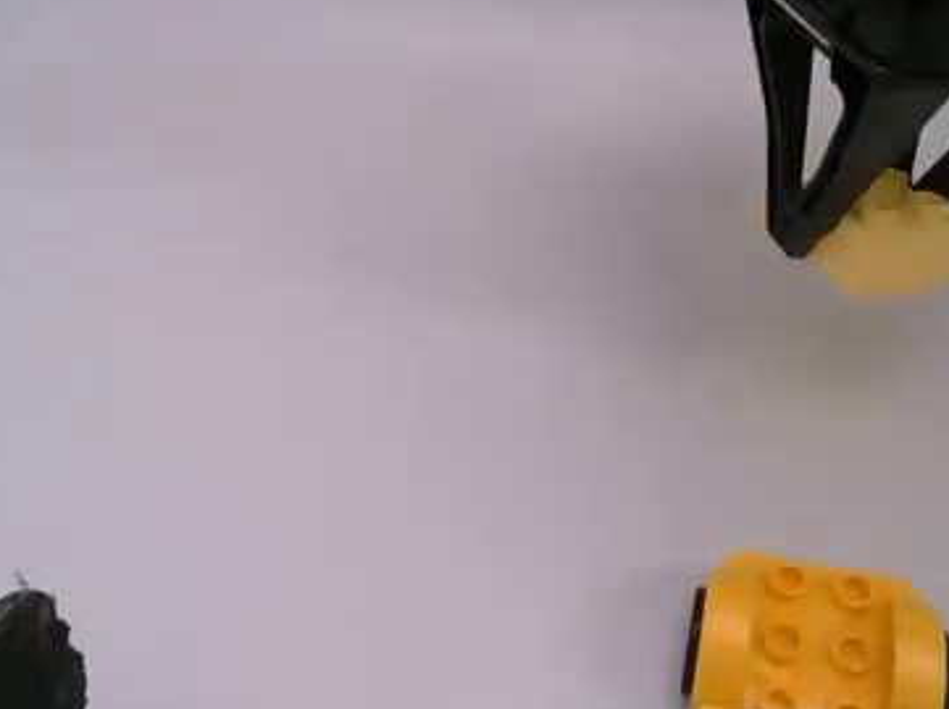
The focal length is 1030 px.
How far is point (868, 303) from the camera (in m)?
0.34
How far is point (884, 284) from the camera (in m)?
0.28
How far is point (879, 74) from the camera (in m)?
0.22
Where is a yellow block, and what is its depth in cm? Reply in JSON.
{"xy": [892, 248], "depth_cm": 27.5}
